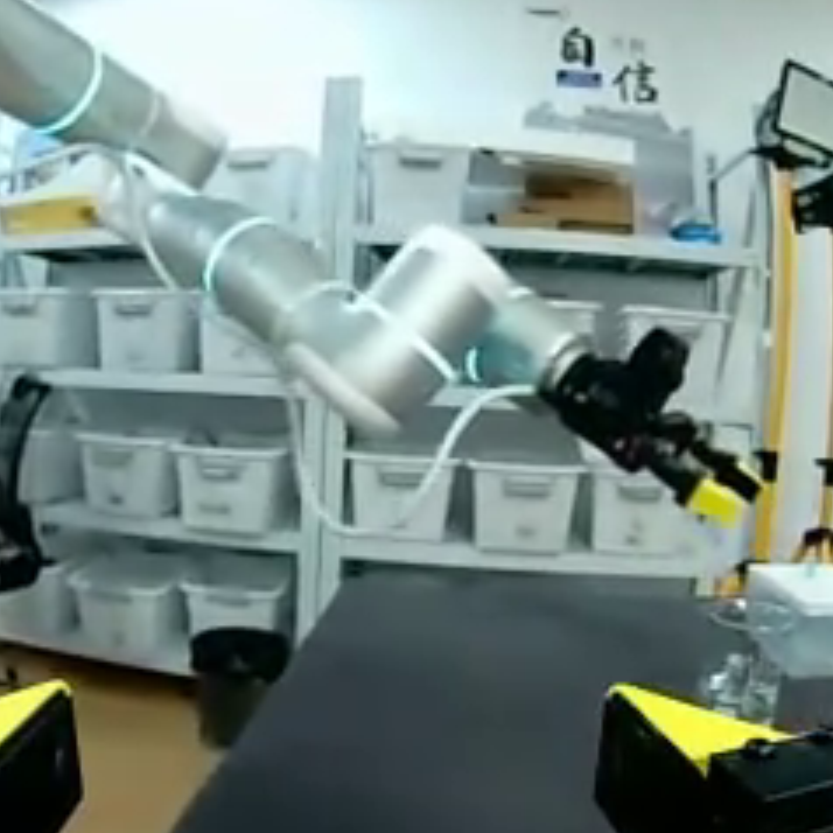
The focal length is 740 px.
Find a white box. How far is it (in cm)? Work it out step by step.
Pixel: (239, 491)
Edge pixels: (178, 487), (290, 491)
Span in pixels = √((290 - 178)² + (491 - 487)²) = 112 px
Physical span ≈ 30.4 cm
Distance = focal length × physical span / span in pixels = 740 × 30.4 / 112 = 200.9 cm
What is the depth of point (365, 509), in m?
1.95
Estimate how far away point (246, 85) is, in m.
2.45
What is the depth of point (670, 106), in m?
2.20
